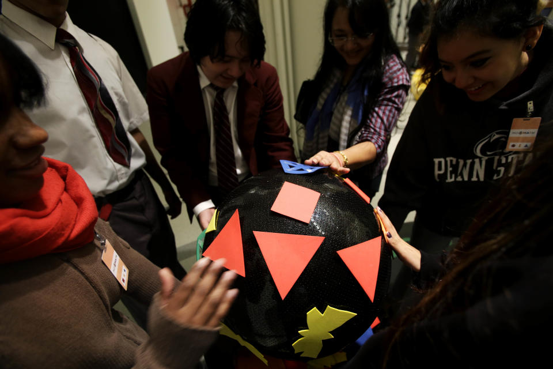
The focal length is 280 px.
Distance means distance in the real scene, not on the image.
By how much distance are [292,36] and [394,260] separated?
1693mm

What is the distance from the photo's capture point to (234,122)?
3.87ft

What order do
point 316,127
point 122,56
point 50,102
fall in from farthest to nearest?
point 122,56
point 316,127
point 50,102

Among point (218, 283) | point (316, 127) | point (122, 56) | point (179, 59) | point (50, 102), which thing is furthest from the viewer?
point (122, 56)

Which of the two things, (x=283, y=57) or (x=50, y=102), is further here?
(x=283, y=57)

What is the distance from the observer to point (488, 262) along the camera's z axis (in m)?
0.30

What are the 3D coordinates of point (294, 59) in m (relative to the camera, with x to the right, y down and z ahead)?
(0.14, -0.94, 2.13)

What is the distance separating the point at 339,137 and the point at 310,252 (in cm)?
92

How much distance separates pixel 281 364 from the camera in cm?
77

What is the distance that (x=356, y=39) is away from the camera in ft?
3.79

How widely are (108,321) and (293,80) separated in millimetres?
1998

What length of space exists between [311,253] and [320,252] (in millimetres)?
21

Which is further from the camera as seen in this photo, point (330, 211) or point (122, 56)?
point (122, 56)

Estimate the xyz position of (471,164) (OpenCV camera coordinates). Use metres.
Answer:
(0.68, -0.07, 0.98)

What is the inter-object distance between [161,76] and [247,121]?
363mm

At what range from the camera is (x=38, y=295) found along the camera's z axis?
533mm

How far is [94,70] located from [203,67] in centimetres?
39

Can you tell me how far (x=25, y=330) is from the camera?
1.67ft

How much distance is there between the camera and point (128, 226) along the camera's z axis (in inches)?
46.6

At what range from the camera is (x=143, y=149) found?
1334mm

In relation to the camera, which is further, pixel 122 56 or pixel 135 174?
pixel 122 56

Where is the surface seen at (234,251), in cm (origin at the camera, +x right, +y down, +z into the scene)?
(-9, 15, 62)

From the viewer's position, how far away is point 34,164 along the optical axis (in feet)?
1.74
